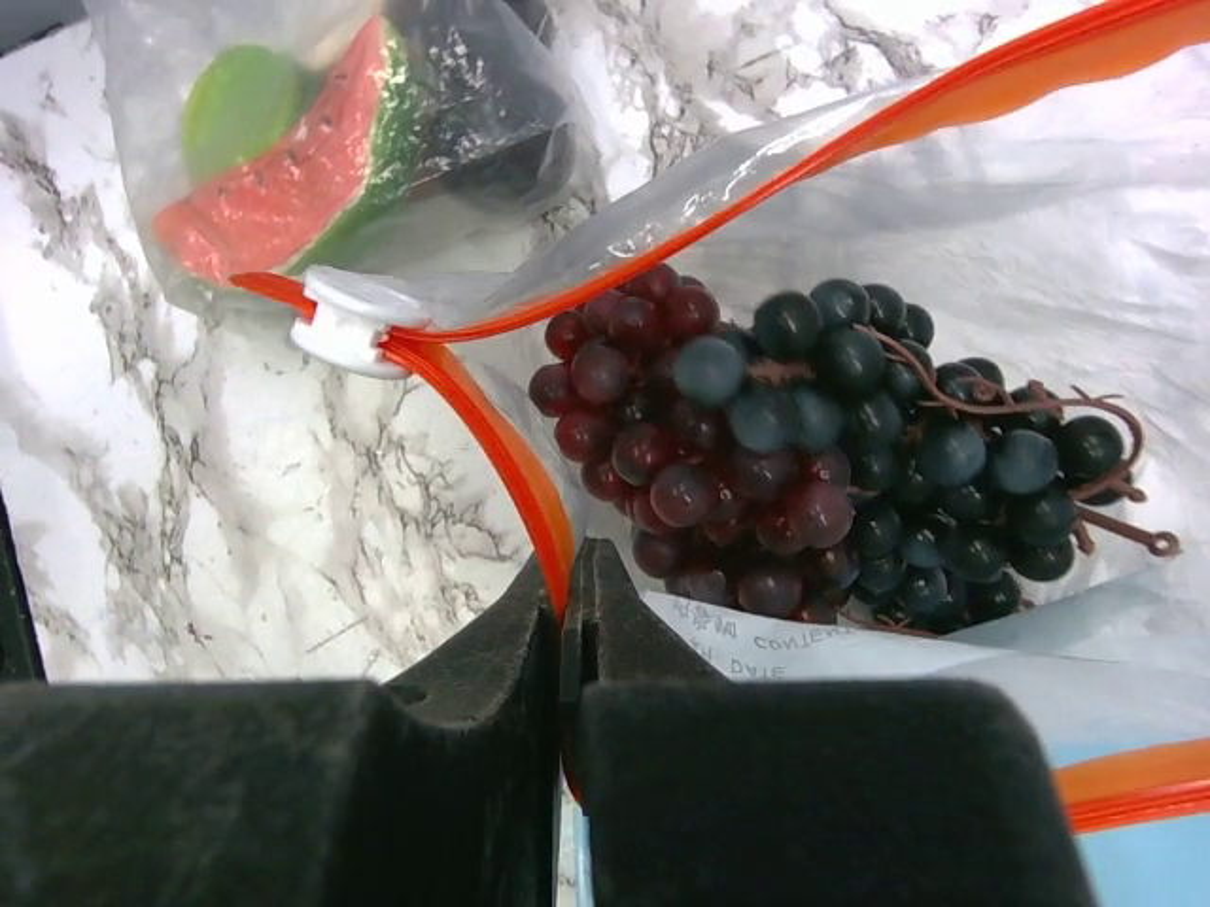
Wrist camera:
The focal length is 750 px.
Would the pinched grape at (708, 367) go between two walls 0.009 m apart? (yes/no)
No
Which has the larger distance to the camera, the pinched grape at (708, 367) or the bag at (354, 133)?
Looks like the bag.
